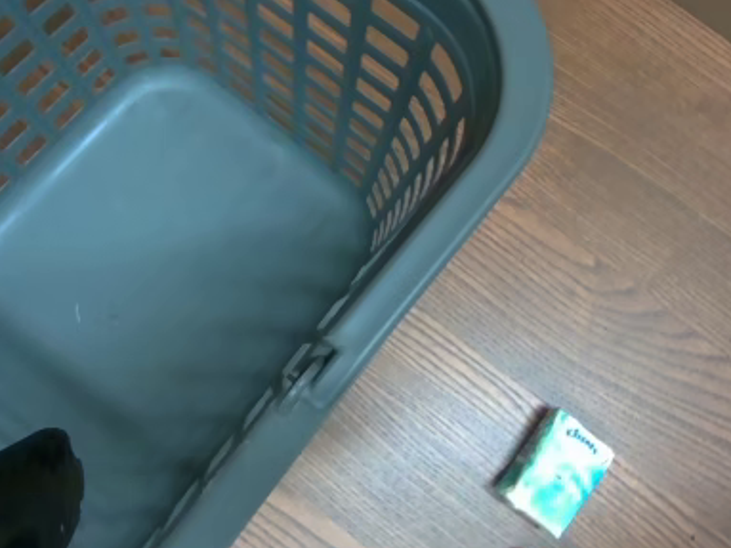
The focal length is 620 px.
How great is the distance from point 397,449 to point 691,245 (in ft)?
0.981

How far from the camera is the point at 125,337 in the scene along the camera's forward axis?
1.509 ft

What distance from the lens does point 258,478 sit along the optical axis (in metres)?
0.173

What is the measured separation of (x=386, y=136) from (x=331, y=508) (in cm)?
27.0

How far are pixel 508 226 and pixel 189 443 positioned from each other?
294 millimetres

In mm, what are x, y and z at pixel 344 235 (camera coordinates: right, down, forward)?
(-15, -30, 480)

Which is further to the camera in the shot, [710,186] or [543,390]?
[710,186]

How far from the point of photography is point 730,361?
1.616 ft

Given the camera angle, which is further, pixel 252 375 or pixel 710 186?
pixel 710 186

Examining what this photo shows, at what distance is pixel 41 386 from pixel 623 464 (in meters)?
0.433

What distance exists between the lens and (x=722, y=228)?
515mm

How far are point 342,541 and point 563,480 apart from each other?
164 millimetres

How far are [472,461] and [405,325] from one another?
0.113 metres

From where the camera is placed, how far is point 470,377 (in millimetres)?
479

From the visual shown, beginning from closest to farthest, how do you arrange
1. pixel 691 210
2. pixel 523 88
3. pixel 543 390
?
pixel 523 88 < pixel 543 390 < pixel 691 210

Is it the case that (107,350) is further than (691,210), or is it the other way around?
(691,210)

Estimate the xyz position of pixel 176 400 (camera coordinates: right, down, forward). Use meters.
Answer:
(-0.134, 0.090, 0.454)

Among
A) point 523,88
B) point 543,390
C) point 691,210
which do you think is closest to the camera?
point 523,88

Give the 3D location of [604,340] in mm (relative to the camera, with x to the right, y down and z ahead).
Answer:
(192, 54, 490)

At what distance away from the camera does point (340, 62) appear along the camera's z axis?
1.074ft

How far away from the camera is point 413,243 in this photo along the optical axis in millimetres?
188

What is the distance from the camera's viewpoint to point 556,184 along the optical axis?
1.685 ft

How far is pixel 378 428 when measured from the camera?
0.467 m
